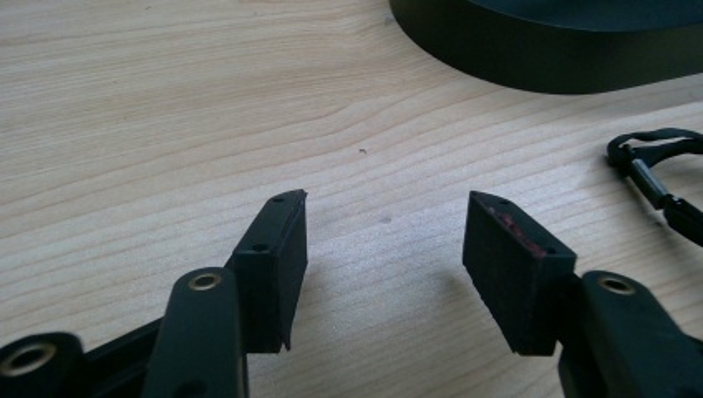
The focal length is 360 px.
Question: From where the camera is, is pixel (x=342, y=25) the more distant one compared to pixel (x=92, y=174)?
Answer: Yes

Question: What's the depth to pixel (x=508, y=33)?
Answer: 139 millimeters or so.

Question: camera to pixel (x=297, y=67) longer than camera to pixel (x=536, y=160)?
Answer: Yes

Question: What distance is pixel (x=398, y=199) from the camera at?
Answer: I'd say 127 millimeters.

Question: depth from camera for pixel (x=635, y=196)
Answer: Roughly 127 millimeters from the viewpoint.

